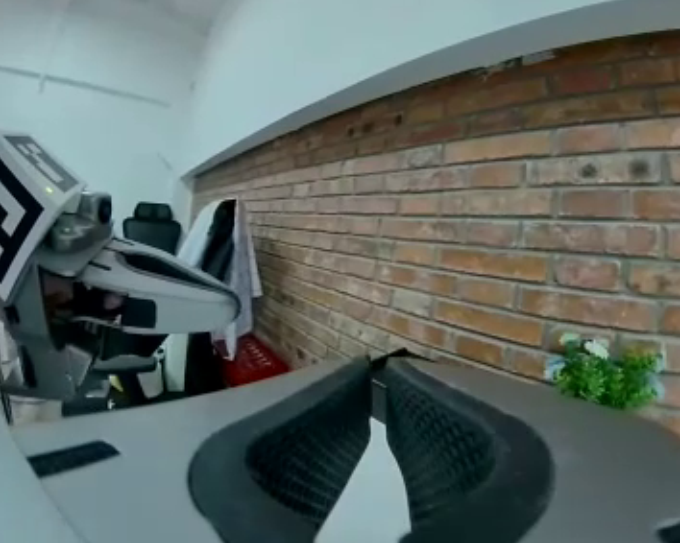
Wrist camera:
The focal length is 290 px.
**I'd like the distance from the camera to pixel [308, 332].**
1031 mm

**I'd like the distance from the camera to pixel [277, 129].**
1028 mm

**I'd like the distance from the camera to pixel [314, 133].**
1000 mm

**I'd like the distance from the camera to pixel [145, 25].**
2081 mm

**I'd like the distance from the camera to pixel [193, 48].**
2443 mm

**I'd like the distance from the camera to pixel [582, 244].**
390 mm

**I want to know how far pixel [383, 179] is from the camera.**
740 mm

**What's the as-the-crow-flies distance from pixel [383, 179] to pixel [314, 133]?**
432 mm

